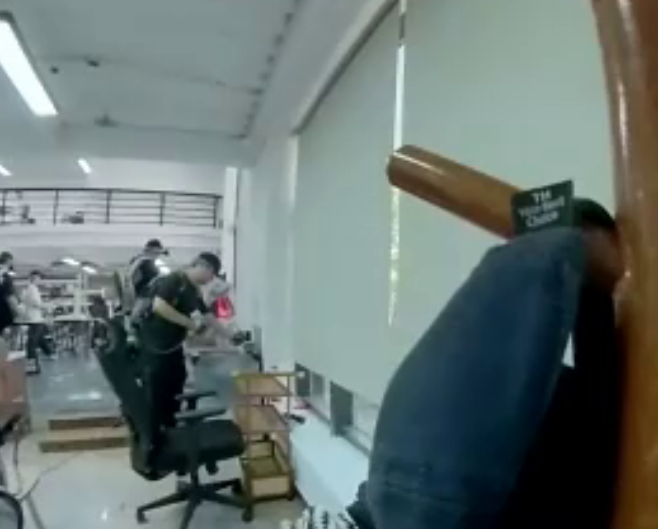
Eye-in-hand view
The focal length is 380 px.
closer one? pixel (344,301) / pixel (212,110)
pixel (344,301)
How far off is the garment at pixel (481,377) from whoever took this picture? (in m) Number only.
0.09
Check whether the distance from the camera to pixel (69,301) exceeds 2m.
Yep.
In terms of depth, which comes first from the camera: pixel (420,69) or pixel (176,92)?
pixel (420,69)
